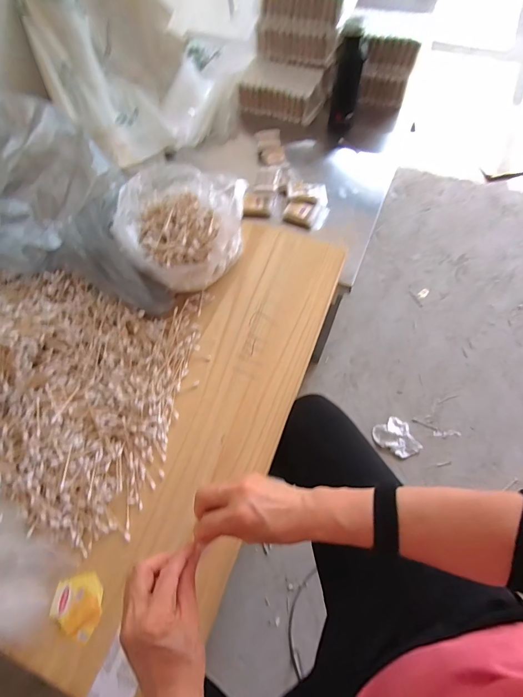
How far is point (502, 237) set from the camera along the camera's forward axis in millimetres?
1190

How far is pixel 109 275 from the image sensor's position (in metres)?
0.594

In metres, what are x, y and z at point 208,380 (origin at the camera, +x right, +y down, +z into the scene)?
(-0.088, 0.053, 0.589)

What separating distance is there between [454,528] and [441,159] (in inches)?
61.51

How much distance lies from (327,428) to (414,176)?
48.11 inches

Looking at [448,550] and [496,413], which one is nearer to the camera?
[448,550]

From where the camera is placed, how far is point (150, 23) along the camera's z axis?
797 millimetres

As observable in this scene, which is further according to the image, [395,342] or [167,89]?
[395,342]

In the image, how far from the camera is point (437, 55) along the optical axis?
1.530m

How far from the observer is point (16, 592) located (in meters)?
0.456

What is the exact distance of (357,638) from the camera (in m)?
0.427

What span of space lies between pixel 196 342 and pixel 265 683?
2.560ft

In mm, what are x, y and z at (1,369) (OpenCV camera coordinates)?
(-385, 31, 530)

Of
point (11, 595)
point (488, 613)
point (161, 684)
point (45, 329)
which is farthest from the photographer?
point (45, 329)

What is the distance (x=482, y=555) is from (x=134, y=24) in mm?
1108

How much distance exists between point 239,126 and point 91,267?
1.979 ft

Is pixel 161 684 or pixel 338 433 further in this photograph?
pixel 338 433

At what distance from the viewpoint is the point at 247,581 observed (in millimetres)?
871

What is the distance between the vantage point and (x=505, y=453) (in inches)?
37.34

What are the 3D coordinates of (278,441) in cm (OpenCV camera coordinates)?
(2.6, 14.2, 54.4)

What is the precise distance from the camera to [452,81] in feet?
4.897

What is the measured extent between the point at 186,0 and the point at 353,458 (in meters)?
1.561

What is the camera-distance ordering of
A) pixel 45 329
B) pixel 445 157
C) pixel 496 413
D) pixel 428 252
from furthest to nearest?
pixel 445 157
pixel 428 252
pixel 496 413
pixel 45 329
